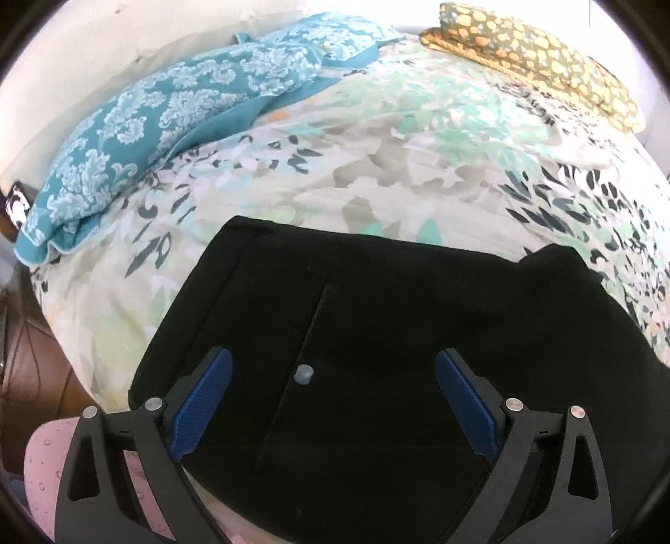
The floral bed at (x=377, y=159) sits 286 mm from the camera.
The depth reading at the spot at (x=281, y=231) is 197 mm.
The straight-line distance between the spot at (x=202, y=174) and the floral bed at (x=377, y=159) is 236 mm.
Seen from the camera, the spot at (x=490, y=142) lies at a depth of 302 mm.
